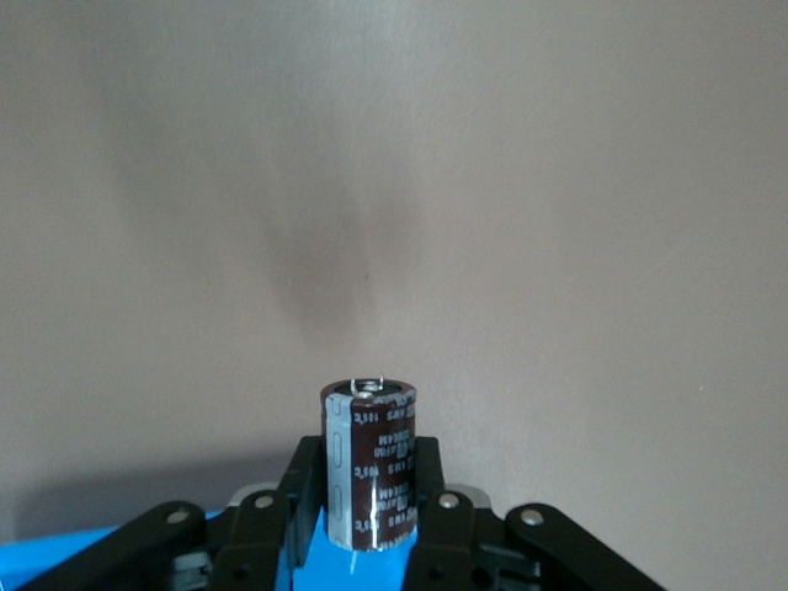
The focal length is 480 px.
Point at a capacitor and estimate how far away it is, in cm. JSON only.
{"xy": [367, 413], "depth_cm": 13.4}
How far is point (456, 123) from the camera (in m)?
0.236
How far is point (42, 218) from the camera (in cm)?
23.2
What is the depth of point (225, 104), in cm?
22.9
